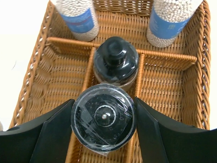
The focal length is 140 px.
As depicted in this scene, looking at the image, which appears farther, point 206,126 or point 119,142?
point 206,126

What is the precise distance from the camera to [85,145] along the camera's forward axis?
126 mm

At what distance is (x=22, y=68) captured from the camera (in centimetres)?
30.3

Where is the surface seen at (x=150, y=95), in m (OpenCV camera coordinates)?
(0.081, 0.026, 0.263)

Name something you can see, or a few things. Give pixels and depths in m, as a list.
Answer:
- black-lidded shaker (102, 121): 0.127 m
- knob-topped shaker (115, 63): 0.151 m

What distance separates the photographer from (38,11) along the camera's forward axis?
1.101 feet

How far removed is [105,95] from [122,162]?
6.57 inches

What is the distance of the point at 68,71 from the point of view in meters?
0.286

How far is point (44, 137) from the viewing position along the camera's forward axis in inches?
3.10

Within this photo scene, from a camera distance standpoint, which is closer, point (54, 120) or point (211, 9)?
point (54, 120)

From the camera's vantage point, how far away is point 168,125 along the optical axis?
2.85 inches

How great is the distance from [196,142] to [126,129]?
0.276 ft

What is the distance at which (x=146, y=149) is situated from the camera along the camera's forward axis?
98 millimetres

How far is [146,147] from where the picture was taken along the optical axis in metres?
0.100

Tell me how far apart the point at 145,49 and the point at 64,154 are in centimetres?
24.4

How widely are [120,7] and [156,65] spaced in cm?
14.6

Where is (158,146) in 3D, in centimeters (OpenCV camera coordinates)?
(2.7, 3.5, 7.4)
